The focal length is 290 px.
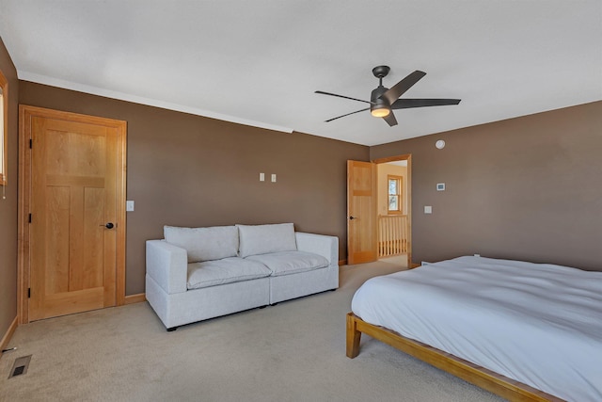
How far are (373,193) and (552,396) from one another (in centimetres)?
468

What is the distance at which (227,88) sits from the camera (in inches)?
123

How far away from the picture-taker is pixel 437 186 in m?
4.96

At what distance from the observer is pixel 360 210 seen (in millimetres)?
5648

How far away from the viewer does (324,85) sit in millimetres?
3021

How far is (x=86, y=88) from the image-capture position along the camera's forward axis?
3.11 metres

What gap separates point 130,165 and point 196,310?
1.85 m

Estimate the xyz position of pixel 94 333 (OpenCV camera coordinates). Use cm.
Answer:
(-183, 118, 259)

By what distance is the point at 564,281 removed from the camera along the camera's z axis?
222 centimetres

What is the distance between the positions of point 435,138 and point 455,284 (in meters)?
3.52

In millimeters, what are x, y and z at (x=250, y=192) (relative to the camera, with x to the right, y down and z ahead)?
(-753, -127, 4379)

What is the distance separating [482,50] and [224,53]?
2.07m

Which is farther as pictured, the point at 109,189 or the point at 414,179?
the point at 414,179

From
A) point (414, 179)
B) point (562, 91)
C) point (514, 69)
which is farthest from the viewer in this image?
point (414, 179)

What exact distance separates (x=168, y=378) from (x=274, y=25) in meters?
2.50

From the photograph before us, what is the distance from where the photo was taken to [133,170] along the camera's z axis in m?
3.39

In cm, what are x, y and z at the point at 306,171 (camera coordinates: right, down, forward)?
(9, -50, 507)

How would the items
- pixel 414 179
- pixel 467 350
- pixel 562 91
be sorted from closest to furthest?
1. pixel 467 350
2. pixel 562 91
3. pixel 414 179

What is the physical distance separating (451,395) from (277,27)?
8.68 ft

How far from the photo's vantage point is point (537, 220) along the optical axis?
12.7ft

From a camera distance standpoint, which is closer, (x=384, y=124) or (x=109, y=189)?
(x=109, y=189)

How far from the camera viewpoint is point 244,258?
3600 mm

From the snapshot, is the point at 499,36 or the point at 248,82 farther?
the point at 248,82
